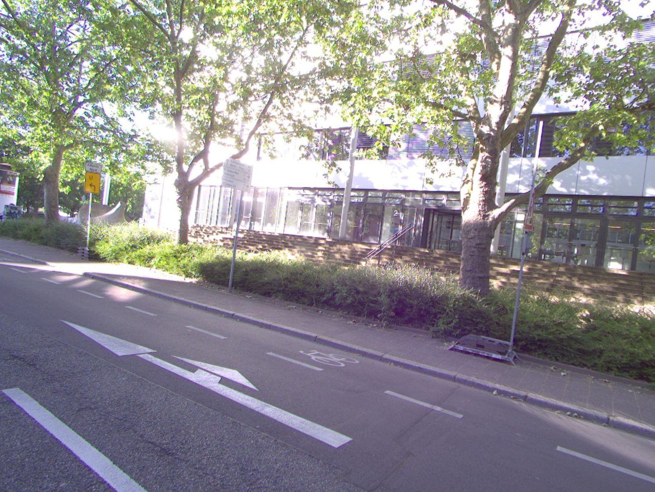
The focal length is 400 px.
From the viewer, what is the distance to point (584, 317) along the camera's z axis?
7.78m

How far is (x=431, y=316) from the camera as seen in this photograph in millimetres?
8395

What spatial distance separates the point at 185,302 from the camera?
970 centimetres

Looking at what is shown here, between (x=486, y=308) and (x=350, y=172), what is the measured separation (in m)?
13.7

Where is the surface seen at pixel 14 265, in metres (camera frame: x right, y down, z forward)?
(-9.42, 0.57, 12.75)

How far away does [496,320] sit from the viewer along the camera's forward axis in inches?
302

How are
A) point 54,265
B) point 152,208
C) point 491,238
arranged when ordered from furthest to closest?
1. point 152,208
2. point 54,265
3. point 491,238

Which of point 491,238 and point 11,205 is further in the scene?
point 11,205

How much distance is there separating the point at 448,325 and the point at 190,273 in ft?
27.4

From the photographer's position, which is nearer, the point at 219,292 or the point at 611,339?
the point at 611,339

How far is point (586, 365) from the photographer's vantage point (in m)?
6.75

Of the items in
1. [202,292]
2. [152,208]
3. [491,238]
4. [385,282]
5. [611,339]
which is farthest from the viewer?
[152,208]

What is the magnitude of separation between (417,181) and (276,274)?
13476 millimetres

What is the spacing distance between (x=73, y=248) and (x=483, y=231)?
16.4 metres

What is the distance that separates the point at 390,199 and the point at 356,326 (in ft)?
54.8

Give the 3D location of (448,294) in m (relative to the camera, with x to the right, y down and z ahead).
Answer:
(2.60, 0.99, 8.50)

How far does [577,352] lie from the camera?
6.86 metres

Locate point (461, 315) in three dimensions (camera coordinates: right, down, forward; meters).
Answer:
(2.73, 1.37, 8.07)

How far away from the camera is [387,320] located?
29.0 feet

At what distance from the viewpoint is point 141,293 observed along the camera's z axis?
10626 millimetres

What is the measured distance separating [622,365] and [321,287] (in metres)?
6.43

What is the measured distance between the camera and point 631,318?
24.8 feet

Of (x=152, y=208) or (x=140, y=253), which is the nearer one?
(x=140, y=253)
